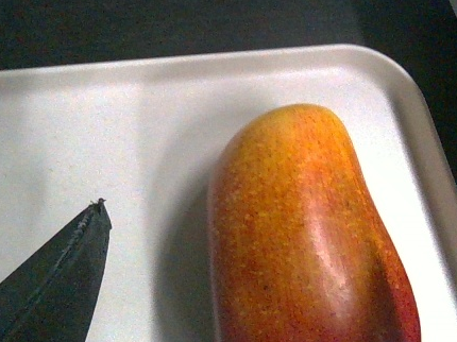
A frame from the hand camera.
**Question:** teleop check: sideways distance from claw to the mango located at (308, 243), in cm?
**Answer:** Close to 0.8 cm to the right.

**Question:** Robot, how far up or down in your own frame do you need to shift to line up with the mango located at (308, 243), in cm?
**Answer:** Go 1.5 cm down.

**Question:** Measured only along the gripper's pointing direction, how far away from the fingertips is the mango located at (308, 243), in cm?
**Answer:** About 0.7 cm along the axis.

